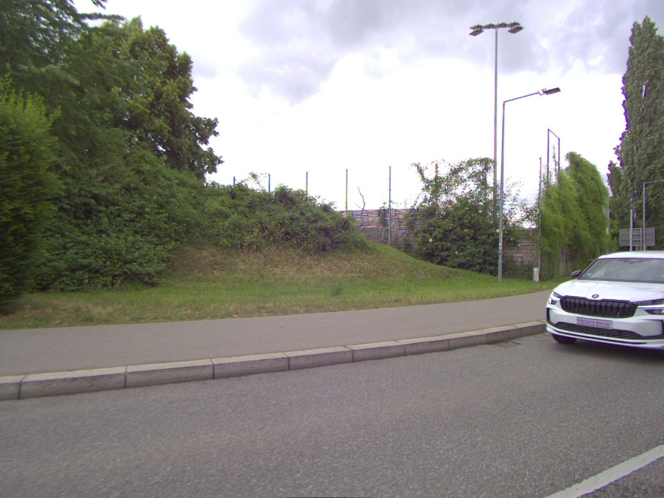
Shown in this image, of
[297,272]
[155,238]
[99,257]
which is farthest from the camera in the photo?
[297,272]

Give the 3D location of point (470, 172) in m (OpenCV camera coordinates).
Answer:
(7.26, -3.87, 21.49)

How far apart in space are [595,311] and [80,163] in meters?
15.3

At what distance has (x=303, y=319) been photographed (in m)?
7.73

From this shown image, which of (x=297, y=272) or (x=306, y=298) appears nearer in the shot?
(x=306, y=298)

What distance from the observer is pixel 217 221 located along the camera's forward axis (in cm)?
1780

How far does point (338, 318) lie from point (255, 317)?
1588 millimetres

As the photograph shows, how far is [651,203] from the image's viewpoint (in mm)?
48792

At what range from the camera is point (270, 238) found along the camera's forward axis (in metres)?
18.4

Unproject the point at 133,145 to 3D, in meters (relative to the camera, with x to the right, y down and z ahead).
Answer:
(-9.16, -4.56, 18.80)

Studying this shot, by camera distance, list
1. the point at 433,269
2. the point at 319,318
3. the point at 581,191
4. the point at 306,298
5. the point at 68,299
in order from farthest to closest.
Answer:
the point at 581,191 > the point at 433,269 > the point at 306,298 > the point at 68,299 > the point at 319,318

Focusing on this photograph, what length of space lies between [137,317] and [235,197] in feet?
41.9

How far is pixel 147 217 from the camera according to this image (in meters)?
15.0

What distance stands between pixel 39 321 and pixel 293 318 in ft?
13.8

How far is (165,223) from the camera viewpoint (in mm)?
16075

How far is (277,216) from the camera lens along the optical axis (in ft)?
61.1

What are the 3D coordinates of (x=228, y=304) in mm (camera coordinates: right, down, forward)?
(-2288, 1173, 9007)

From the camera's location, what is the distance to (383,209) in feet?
75.6

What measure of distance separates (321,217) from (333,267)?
8.88 feet

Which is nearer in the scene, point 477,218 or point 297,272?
point 297,272

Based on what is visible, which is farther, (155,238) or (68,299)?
(155,238)

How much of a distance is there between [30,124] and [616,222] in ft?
200

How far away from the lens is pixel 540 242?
805 inches
